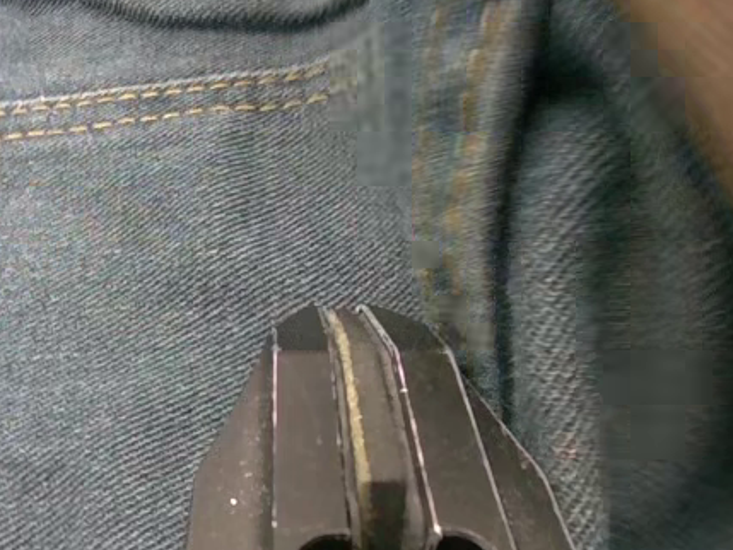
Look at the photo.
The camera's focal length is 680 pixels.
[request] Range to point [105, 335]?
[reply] approximately 10.1 centimeters
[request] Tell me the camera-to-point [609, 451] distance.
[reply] approximately 7.9 centimeters
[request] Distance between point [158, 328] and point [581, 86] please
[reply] approximately 6.9 centimeters
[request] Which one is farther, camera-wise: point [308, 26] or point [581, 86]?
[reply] point [308, 26]
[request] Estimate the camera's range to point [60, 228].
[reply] approximately 11.4 centimeters
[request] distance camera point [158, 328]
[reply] approximately 10.2 centimeters
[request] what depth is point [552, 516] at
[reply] approximately 6.1 centimeters
